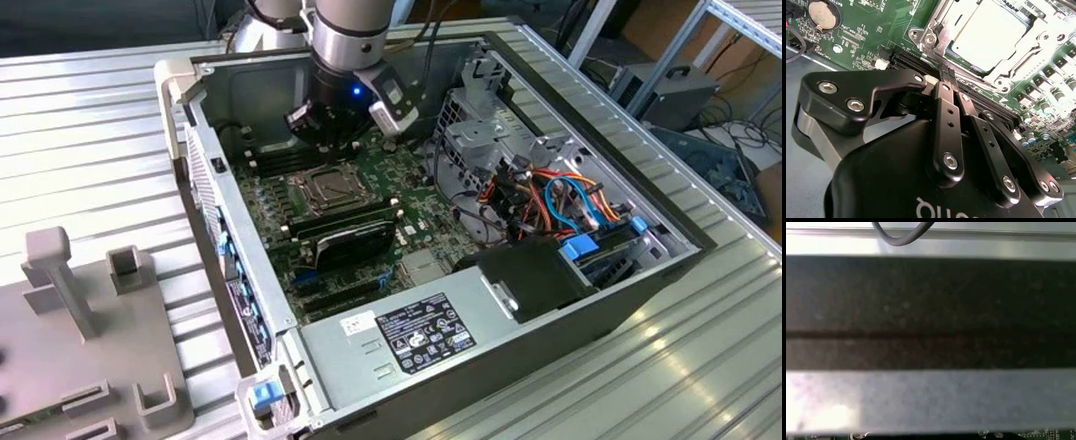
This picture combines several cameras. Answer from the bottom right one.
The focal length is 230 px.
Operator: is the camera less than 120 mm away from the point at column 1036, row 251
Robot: no
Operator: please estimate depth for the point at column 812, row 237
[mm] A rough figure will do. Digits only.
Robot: 205
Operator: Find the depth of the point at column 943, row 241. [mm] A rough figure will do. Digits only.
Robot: 216
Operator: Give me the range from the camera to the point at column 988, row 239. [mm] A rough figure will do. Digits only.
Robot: 219
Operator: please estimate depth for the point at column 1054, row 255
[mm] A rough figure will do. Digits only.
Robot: 227
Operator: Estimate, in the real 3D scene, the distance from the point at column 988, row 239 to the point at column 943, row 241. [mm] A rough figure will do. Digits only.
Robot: 44
